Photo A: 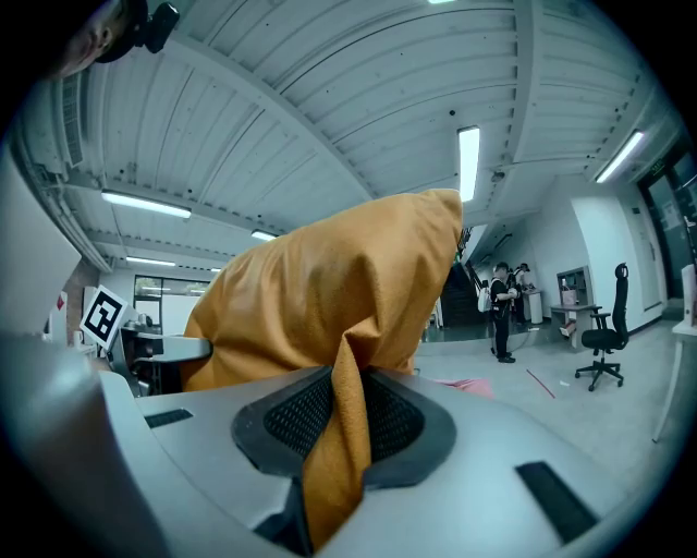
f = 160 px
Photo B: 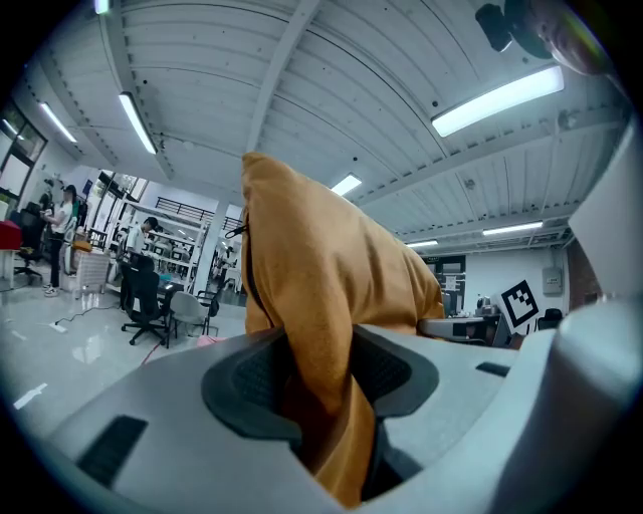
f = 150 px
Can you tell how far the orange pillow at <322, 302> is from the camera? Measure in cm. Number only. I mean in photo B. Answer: 8
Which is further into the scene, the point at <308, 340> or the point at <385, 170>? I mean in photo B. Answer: point at <385, 170>
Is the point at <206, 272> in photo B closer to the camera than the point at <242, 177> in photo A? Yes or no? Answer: no
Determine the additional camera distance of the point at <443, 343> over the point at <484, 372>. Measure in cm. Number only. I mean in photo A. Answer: 119
